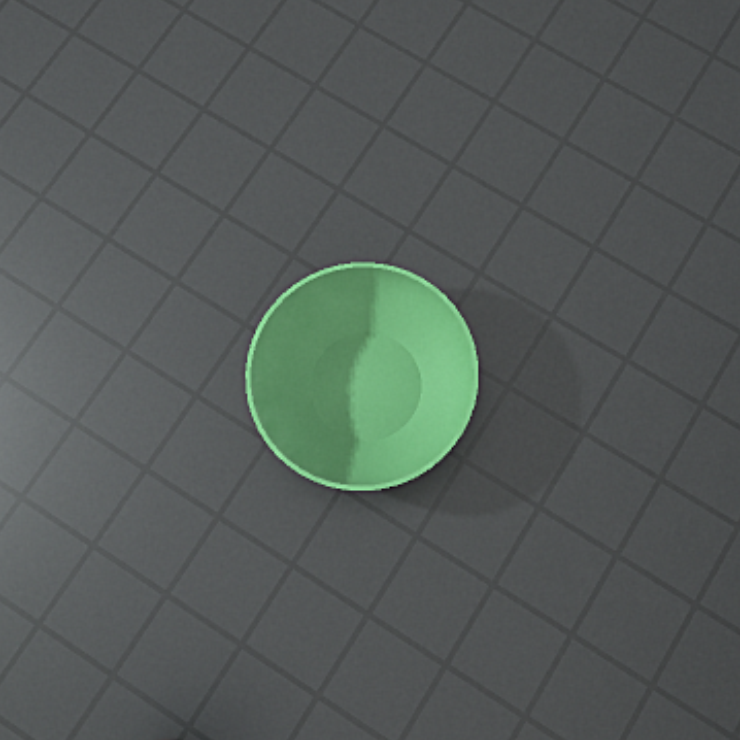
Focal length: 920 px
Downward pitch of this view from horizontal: 78 degrees
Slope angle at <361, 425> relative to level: 0 degrees
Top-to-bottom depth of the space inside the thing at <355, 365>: 3.9 centimetres
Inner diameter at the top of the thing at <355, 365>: 13.2 centimetres
